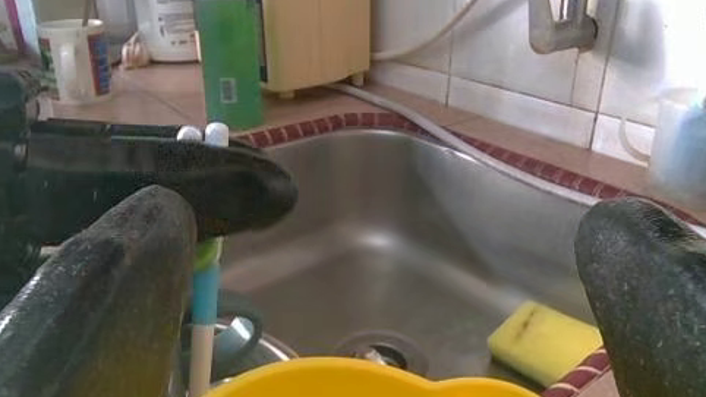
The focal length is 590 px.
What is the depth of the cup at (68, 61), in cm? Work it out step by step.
Real size: about 7.2 cm
Edge pixels: (44, 65), (108, 57)
Size in pixels = sqrt((108 - 44)^2 + (65 - 57)^2) = 64 px
Distance from the camera = focal length * real size / size in pixels = 590 * 7.2 / 64 = 66.4 cm
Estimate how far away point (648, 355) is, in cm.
7.6
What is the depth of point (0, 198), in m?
0.151
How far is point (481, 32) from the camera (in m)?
0.630
